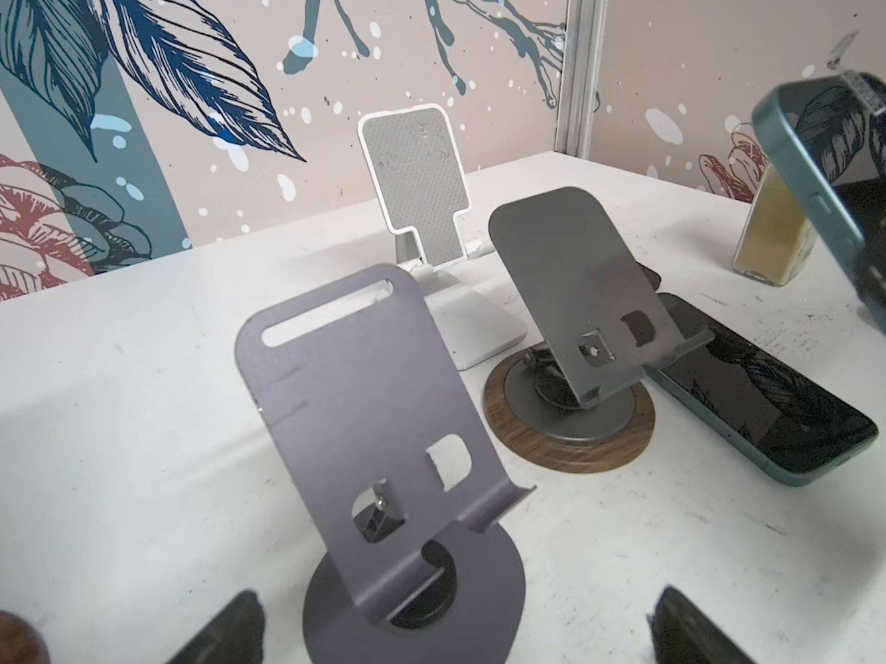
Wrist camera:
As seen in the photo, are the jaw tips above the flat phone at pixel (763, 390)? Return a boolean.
False.

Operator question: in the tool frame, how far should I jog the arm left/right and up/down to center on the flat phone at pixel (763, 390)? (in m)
It's 0.175m to the right and 0.043m down in the gripper's frame.

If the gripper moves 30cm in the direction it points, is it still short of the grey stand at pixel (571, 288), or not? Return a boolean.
False

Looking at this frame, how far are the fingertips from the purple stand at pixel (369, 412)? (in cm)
Around 5.6cm to the purple stand at pixel (369, 412).

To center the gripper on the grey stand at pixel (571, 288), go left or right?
Right, judging by the image.

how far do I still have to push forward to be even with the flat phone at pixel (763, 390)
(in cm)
That'd be 15.3cm.

